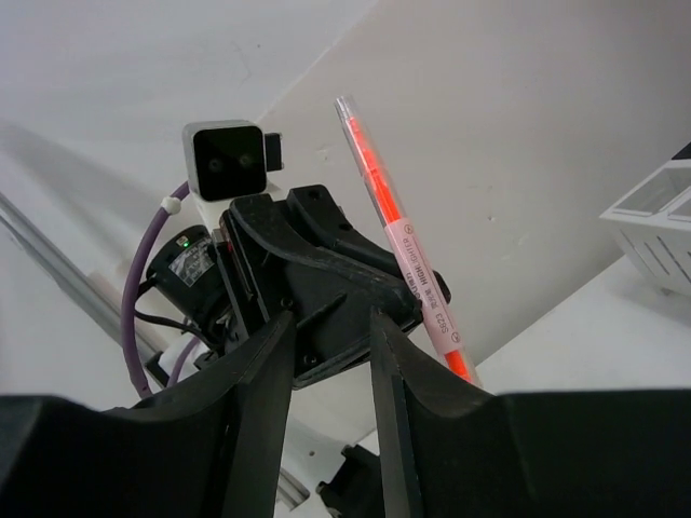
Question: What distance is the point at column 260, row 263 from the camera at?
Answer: Roughly 8.4 inches.

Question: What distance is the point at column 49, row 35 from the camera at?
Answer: Roughly 27.6 inches.

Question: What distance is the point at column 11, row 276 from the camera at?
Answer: Roughly 30.8 inches.

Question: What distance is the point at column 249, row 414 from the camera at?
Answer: Roughly 3.1 inches.

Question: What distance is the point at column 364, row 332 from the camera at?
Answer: Roughly 6.5 inches.

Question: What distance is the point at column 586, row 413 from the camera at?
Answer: Roughly 1.3 inches.

